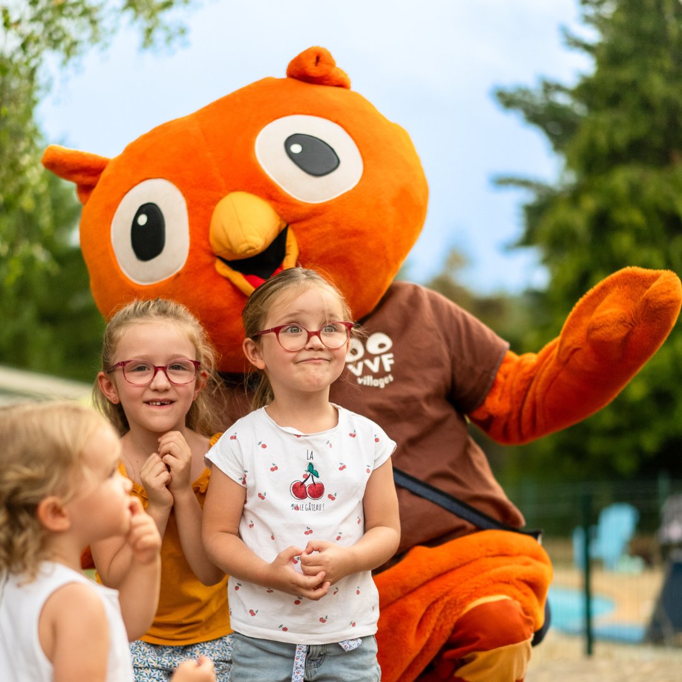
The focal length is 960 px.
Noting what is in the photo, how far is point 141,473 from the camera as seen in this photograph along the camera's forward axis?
2.36 meters

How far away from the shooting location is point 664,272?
9.04 ft

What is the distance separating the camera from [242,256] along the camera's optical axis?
2.92 meters

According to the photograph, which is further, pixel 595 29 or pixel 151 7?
pixel 595 29

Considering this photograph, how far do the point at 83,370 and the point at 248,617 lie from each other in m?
19.9

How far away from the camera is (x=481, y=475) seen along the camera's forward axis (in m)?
3.16

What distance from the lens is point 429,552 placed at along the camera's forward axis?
288cm

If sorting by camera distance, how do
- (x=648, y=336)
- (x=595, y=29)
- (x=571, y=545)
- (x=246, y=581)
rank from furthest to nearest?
(x=595, y=29), (x=571, y=545), (x=648, y=336), (x=246, y=581)

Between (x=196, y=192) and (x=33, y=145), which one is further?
(x=33, y=145)

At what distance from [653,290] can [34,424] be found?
5.80 feet

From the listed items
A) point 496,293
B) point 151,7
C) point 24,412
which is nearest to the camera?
point 24,412

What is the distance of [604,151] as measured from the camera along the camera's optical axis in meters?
16.6

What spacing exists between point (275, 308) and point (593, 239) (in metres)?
15.1

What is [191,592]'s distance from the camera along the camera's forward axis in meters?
2.50

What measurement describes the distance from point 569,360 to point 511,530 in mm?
587

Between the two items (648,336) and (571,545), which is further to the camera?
(571,545)

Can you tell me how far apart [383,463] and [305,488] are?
22 centimetres

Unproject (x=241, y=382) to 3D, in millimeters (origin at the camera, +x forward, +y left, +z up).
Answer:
(3080, 320, -135)

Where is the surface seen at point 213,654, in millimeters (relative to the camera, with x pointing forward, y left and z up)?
(2492, 332, -817)

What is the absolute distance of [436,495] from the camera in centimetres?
299

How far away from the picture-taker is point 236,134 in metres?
3.14

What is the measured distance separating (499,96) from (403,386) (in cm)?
1755

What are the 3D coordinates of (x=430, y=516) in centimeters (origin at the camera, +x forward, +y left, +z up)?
(295, -28, -54)
